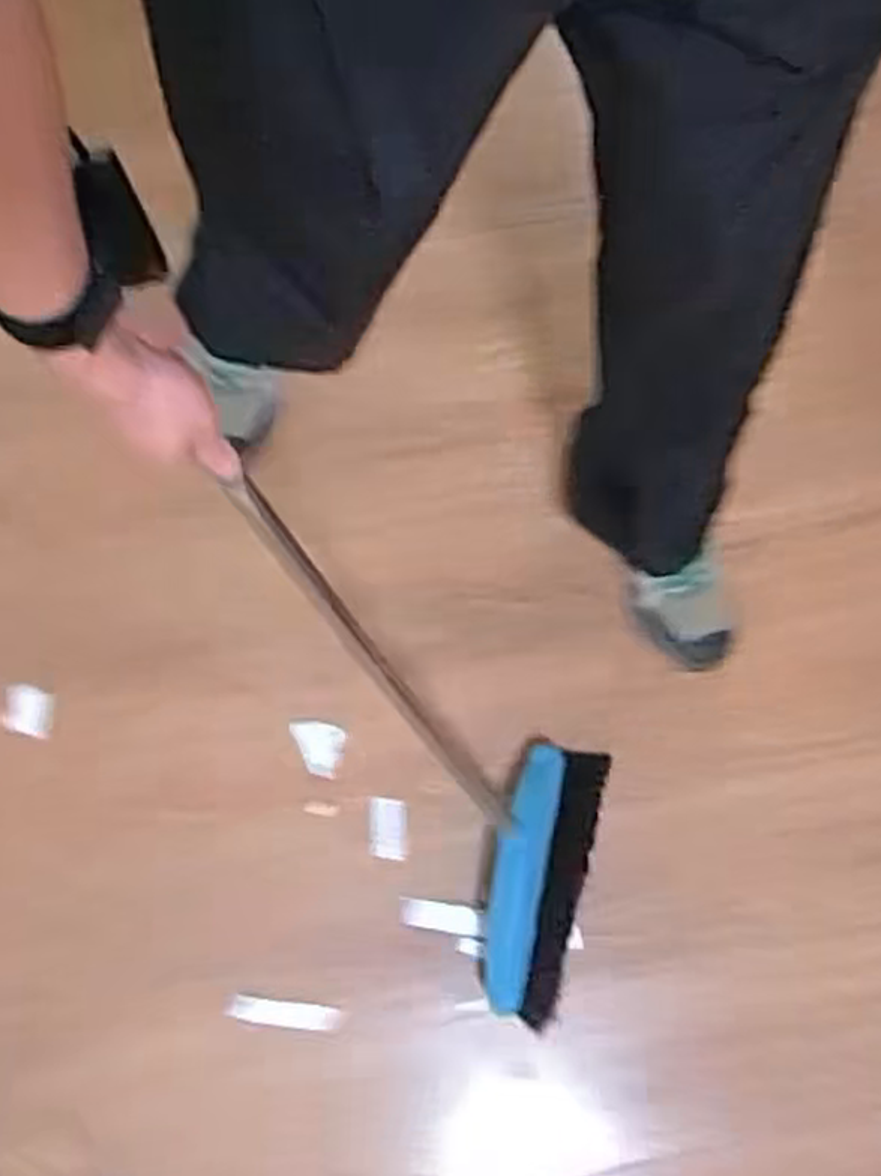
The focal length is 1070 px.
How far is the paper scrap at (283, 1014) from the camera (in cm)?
103.1
